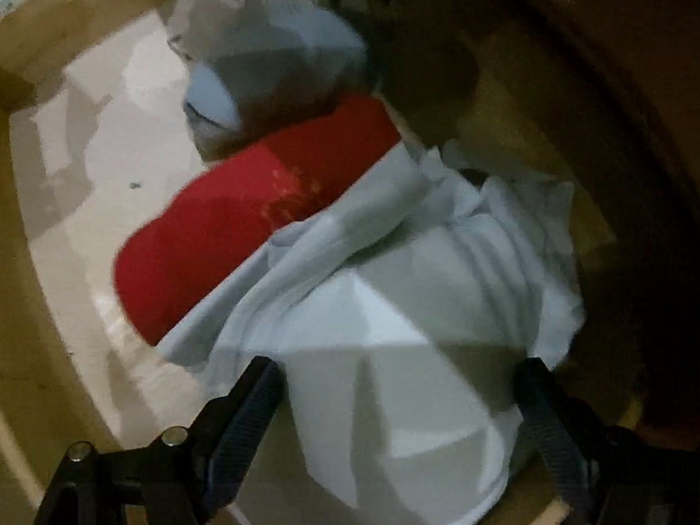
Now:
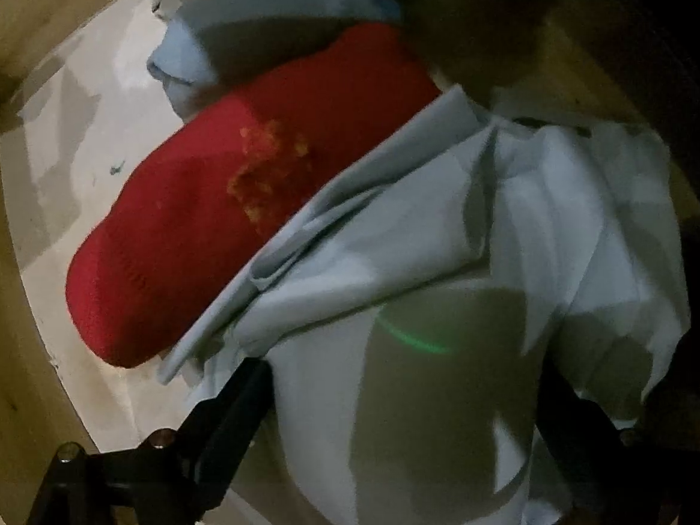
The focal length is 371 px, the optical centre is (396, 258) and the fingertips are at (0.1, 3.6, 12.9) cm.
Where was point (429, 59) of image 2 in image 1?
[397, 107]
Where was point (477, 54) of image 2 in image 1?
[433, 98]
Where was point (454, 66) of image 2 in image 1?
[415, 112]
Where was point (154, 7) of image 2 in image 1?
[171, 39]
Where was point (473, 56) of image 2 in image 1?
[430, 100]
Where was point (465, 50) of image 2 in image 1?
[425, 95]
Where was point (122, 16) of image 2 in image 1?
[134, 38]
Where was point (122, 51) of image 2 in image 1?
[132, 71]
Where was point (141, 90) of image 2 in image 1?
[154, 114]
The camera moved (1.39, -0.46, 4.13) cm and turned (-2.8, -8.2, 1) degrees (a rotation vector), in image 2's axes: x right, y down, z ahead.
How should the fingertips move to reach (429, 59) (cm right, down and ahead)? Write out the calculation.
In image 1: (397, 107)
Lens distortion: too large to triangulate
Depth ≈ 14.7 cm
Right of the camera ≈ 1.5 cm
Down from the camera ≈ -8.9 cm
From the fingertips = (right, down, depth) - fingertips = (1.5, -8.9, 14.7) - (0.1, 3.6, 12.9) = (1.4, -12.5, 1.8) cm
Between the fingers? no
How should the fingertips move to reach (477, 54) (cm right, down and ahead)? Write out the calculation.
In image 1: (433, 98)
Lens distortion: too large to triangulate
Depth ≈ 14.8 cm
Right of the camera ≈ 3.7 cm
Down from the camera ≈ -9.3 cm
From the fingertips = (right, down, depth) - fingertips = (3.7, -9.3, 14.8) - (0.1, 3.6, 12.9) = (3.6, -12.9, 1.9) cm
Between the fingers? no
